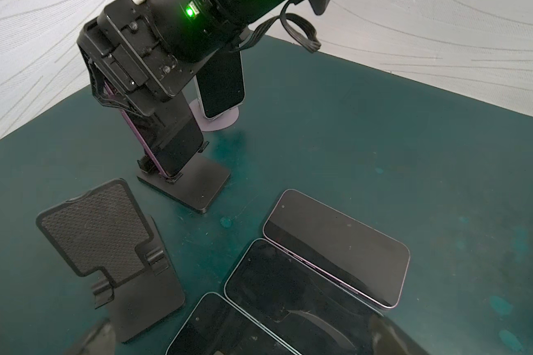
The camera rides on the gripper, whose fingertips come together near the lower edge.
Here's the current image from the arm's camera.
Do you know how far the fingertips are from the purple-edged phone?
(A) 800 mm
(B) 368 mm
(C) 249 mm
(D) 543 mm
(C)
what is distance of the empty black stand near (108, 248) to the camera
(A) 120 mm
(B) 236 mm
(C) 466 mm
(B)
How far left or right of the fingertips is the empty black stand?
(A) right 112 mm
(B) left 112 mm
(B)
